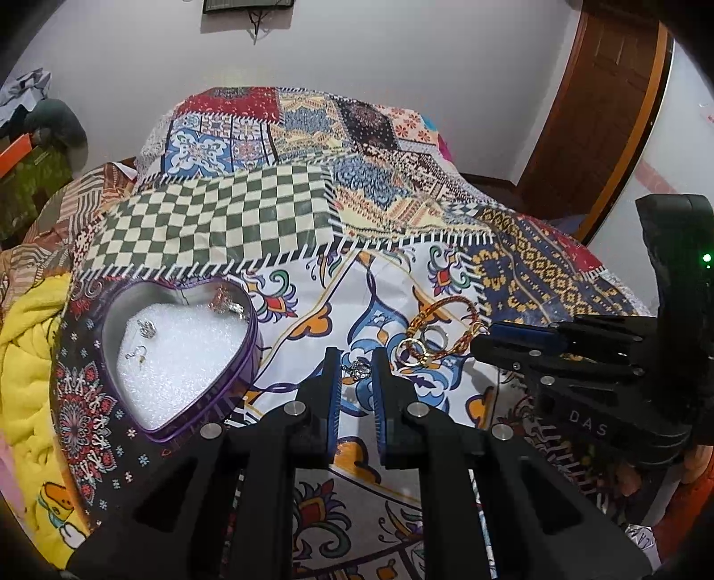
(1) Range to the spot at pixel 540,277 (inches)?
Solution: 9.4 inches.
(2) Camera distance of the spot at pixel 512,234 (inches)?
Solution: 10.7 inches.
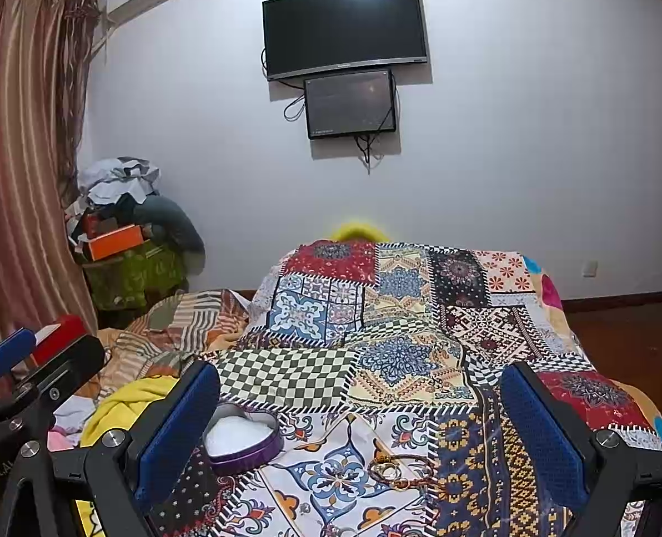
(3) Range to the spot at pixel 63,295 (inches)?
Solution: 56.2 inches.
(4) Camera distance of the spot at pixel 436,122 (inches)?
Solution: 55.2 inches.
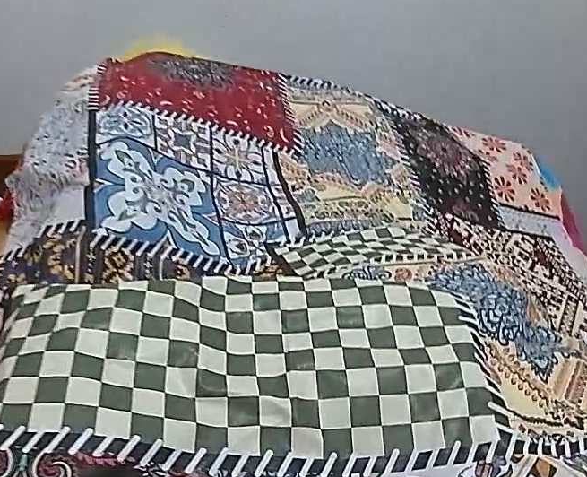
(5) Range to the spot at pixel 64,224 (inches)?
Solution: 17.3 inches.
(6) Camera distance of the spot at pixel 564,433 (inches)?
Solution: 10.1 inches.
